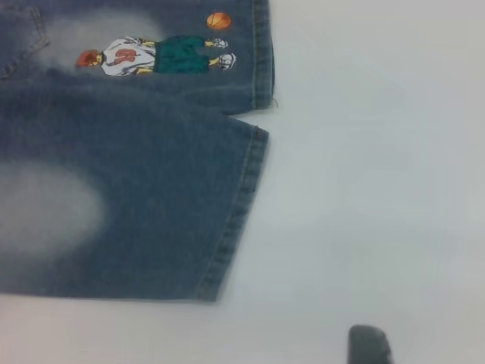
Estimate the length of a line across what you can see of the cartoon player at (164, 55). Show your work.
True size ≈ 16.3 cm
Edges: (79, 57), (233, 54)
Apparent size = √((233 - 79)² + (57 - 54)²) = 154 px
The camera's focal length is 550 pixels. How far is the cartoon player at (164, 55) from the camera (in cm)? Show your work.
Distance = focal length × true size / apparent size = 550 × 16.3 / 154 = 58.2 cm
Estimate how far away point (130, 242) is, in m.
0.467
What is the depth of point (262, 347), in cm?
41.9
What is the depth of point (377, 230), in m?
0.470
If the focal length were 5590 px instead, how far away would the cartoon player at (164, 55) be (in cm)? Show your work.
Distance = focal length × true size / apparent size = 5590 × 16.3 / 154 = 591.7 cm
